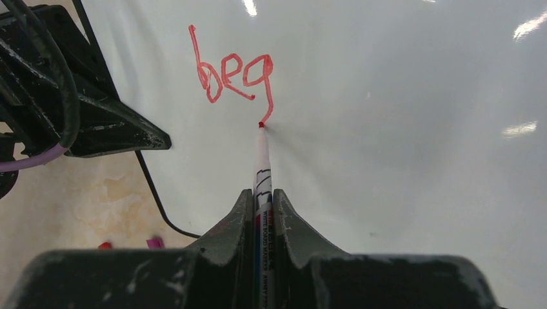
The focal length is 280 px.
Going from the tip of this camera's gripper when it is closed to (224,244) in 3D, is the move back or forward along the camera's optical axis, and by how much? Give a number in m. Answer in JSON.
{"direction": "back", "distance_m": 0.074}

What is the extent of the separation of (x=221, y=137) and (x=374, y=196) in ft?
0.378

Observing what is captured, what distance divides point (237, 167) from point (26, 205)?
13.09 inches

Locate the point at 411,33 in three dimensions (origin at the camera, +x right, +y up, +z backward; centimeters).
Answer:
(6.1, 5.5, -12.3)

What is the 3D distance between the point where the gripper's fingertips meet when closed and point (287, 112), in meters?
0.053

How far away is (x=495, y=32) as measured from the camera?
0.372 ft

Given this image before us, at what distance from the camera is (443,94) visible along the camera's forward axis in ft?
0.447

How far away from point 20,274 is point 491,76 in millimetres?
510

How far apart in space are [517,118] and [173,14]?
182 mm

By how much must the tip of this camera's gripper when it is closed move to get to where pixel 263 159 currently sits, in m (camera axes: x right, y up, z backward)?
(-0.002, 0.019, -0.004)

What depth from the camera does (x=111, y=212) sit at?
0.338m

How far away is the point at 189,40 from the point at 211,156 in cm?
8.6

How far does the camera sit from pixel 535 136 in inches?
5.36

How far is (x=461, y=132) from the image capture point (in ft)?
0.482

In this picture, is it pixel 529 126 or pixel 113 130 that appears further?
pixel 113 130

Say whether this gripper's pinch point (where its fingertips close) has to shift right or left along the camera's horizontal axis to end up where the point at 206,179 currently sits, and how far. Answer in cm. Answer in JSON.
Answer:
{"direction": "left", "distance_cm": 5.2}

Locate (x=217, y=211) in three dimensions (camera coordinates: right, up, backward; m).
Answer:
(-0.052, -0.051, -0.259)

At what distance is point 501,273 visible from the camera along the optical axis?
0.211 meters

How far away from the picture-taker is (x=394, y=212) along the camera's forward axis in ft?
0.660

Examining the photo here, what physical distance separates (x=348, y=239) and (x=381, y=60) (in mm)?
155

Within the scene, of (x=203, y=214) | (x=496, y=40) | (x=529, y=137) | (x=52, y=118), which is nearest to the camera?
(x=496, y=40)

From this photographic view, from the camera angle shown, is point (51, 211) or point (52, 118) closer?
point (52, 118)

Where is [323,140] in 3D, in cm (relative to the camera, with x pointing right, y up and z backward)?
(3.1, 1.0, -17.6)

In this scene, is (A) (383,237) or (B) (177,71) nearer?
(B) (177,71)

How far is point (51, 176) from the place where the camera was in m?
0.357

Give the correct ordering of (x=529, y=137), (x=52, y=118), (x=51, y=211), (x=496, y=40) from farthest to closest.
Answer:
(x=51, y=211) → (x=52, y=118) → (x=529, y=137) → (x=496, y=40)

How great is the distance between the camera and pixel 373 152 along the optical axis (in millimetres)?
172
